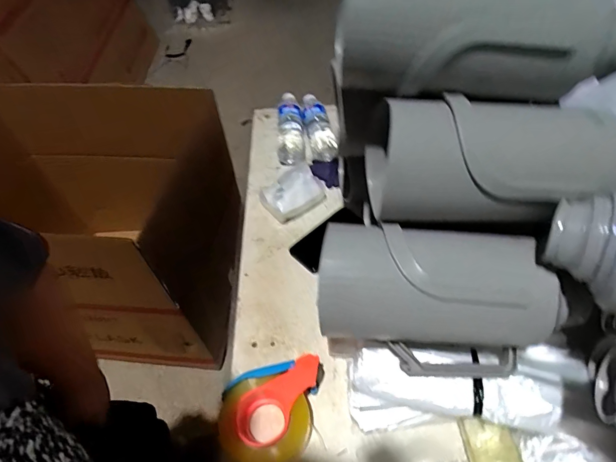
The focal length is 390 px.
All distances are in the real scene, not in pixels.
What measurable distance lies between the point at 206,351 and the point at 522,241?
94.6cm

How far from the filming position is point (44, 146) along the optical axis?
51.73 inches

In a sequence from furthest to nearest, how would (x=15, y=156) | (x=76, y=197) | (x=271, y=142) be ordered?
(x=76, y=197) → (x=15, y=156) → (x=271, y=142)

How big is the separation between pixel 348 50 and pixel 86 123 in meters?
1.05

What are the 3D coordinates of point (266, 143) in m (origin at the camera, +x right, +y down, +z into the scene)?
(-0.107, -0.223, 1.011)

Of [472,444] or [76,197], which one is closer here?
[472,444]

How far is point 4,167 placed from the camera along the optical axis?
4.414 feet

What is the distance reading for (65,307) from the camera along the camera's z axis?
1.336 feet

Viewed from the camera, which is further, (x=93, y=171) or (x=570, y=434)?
(x=93, y=171)

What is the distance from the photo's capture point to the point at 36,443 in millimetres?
231

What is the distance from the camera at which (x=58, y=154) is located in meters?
1.33

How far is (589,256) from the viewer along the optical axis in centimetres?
43.6

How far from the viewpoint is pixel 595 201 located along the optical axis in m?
0.45

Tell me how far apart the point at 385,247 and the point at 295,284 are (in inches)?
10.50

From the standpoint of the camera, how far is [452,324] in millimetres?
527

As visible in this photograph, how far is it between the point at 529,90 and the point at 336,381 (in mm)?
506

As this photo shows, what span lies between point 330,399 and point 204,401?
29.86 inches

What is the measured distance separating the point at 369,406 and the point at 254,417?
180 millimetres

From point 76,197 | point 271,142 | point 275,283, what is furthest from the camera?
point 76,197

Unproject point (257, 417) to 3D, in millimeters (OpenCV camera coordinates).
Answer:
(-80, 294, 622)

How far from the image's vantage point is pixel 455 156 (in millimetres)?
486

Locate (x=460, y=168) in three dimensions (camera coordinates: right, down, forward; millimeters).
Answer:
(190, -77, 492)

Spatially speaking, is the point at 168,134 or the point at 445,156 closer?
the point at 445,156
